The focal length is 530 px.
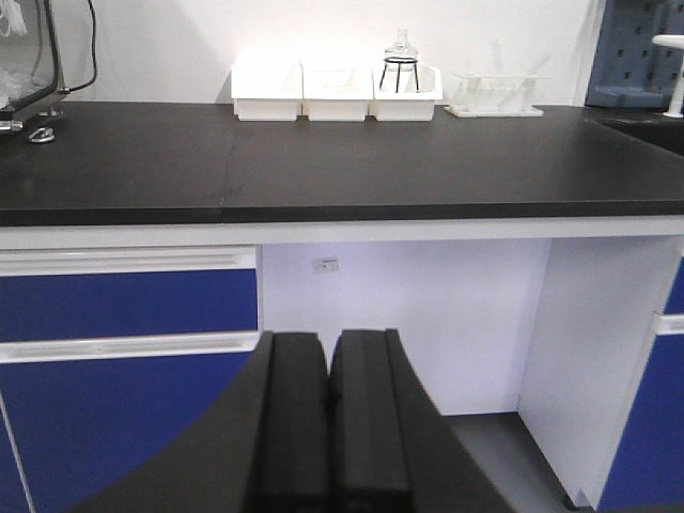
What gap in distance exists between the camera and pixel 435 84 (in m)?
1.187

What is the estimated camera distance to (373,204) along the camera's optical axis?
2.352 feet

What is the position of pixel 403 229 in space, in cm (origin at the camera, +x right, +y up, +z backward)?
(10.5, 0.6, -74.0)

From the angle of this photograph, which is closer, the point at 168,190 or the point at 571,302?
the point at 168,190

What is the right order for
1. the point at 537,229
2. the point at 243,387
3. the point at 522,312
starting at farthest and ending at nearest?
the point at 522,312, the point at 537,229, the point at 243,387

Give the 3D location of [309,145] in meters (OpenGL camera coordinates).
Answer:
(-0.035, 0.164, -0.982)

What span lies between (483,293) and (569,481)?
1.444ft

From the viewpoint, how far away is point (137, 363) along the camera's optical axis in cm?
79.9

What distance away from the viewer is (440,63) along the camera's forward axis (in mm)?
1360

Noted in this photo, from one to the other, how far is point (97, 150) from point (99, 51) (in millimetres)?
466

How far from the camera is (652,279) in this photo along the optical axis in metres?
0.886

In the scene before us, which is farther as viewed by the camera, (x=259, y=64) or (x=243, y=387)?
(x=259, y=64)

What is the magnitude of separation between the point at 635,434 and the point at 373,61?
987 millimetres

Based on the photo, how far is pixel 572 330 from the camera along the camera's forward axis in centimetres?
112.9

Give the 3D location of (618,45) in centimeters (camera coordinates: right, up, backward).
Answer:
(74.3, 48.3, -136.5)

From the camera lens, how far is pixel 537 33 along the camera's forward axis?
1.356 metres

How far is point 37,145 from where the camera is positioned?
92.8 centimetres

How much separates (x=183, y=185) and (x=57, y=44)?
61.2cm

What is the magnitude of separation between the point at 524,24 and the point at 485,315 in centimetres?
73.9

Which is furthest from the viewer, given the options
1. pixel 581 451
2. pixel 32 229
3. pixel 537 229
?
pixel 581 451

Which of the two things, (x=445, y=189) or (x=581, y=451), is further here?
(x=581, y=451)

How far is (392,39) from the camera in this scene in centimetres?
131.9

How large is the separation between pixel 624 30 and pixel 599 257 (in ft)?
2.251
